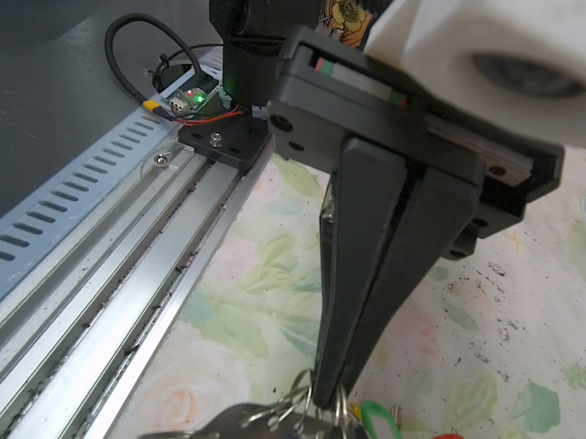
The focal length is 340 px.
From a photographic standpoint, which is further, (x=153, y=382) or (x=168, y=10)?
(x=168, y=10)

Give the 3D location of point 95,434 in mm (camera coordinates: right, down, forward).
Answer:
(-98, 102, 182)

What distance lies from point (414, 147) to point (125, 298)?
20.6cm

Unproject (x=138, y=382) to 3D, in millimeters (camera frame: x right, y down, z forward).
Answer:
(-84, 86, 202)

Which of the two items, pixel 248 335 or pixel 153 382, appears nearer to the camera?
pixel 153 382

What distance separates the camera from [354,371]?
0.107 metres

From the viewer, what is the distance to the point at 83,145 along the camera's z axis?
1.039ft

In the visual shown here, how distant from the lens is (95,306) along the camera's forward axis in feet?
0.763

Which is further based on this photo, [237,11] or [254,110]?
[254,110]

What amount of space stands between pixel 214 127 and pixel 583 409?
1.281ft

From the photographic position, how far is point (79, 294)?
0.231 m

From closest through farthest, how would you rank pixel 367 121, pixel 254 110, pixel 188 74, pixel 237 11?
pixel 367 121
pixel 237 11
pixel 254 110
pixel 188 74

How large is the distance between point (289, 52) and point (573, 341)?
32.8 cm

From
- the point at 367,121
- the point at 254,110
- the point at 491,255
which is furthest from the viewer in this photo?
the point at 254,110

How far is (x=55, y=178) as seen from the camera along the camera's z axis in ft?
0.946

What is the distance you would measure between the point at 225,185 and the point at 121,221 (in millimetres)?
84

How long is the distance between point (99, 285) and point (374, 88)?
0.692 feet

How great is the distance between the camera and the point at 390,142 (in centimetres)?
10.2

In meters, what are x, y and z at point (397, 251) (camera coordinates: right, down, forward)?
(0.033, 0.010, 0.103)

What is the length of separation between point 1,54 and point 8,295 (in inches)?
10.15

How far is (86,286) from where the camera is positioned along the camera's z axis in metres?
0.235

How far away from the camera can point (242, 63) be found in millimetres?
334

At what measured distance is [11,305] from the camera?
0.722ft
